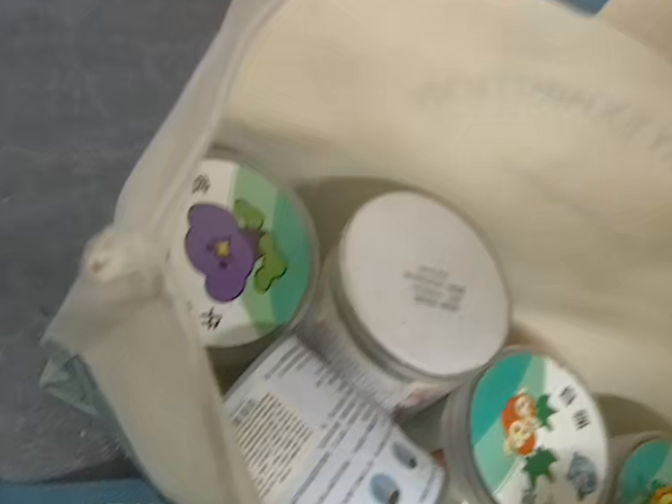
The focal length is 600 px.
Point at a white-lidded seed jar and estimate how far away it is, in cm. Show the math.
Position in the image: (408, 315)
Endpoints: (338, 241), (483, 365)
Size in the image = sqrt((483 - 338)^2 + (365 - 241)^2) = 191 px
Physical size: about 7.8 cm
Depth = focal length * physical size / size in the image = 600 * 7.8 / 191 = 24.5 cm
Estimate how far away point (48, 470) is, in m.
0.271
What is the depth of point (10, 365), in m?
0.277
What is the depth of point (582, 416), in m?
0.290
